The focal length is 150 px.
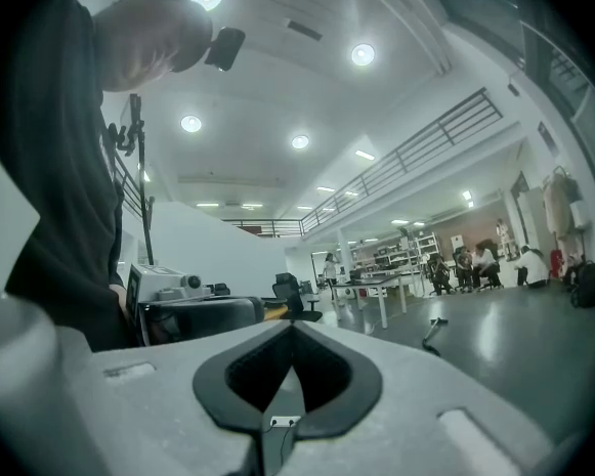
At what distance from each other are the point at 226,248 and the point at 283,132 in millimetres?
3796

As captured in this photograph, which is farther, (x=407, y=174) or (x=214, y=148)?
(x=214, y=148)

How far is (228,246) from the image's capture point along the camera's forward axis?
3996 mm

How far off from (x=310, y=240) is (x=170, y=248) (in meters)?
5.016

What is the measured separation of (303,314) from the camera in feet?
7.732

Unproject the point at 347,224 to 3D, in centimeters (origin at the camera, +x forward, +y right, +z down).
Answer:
(481.9, 162.1, -43.2)

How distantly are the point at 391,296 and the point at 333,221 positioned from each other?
9.834 feet

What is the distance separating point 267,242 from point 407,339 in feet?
14.296

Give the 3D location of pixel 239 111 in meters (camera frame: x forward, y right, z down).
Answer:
(3.195, -1.505, -3.336)

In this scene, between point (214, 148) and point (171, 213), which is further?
point (214, 148)

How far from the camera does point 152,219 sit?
2.962 metres

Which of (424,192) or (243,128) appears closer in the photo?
(424,192)

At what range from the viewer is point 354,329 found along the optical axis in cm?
234.6

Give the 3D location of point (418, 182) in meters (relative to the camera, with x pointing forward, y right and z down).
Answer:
(2.876, 2.750, -1.265)

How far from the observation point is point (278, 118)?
3605 mm

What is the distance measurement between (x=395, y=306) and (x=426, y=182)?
282.2cm

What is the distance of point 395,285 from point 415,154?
3.378m

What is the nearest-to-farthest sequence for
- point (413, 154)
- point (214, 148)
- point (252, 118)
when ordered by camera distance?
1. point (413, 154)
2. point (252, 118)
3. point (214, 148)

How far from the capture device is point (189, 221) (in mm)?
3514

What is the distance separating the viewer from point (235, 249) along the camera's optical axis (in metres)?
4.098

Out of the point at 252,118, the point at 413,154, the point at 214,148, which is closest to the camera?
the point at 413,154

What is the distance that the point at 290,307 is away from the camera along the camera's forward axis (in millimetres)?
2422

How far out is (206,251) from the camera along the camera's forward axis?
3.556m
